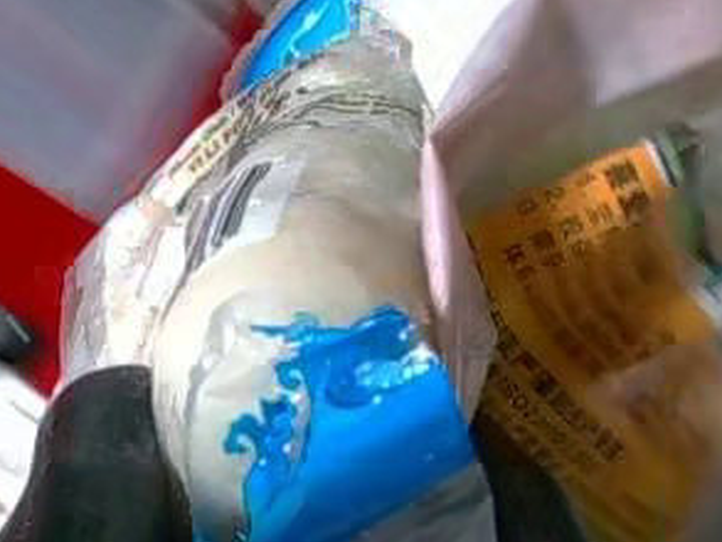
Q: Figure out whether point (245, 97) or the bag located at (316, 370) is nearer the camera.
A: The bag located at (316, 370)
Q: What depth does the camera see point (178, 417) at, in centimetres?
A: 6.9 cm
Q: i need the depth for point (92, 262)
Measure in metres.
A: 0.138 m
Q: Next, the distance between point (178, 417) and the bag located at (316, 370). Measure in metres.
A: 0.011 m
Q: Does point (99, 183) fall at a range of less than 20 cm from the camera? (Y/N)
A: N
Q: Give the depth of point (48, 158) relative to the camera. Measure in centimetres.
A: 36.6 cm
